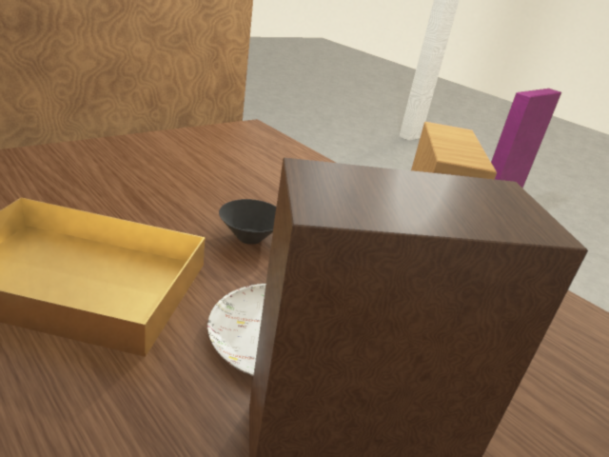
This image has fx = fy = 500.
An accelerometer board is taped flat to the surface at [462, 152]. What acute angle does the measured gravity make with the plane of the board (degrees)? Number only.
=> 90
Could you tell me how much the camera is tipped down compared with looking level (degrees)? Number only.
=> 30
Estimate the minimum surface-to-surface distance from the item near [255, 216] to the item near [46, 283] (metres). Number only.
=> 0.051
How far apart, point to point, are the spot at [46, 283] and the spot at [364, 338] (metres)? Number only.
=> 0.426
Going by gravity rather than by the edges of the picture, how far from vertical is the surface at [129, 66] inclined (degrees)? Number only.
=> 0
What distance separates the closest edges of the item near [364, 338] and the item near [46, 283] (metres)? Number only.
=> 0.119
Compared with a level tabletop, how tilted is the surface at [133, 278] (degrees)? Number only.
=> 0
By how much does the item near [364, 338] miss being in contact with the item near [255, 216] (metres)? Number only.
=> 0.254
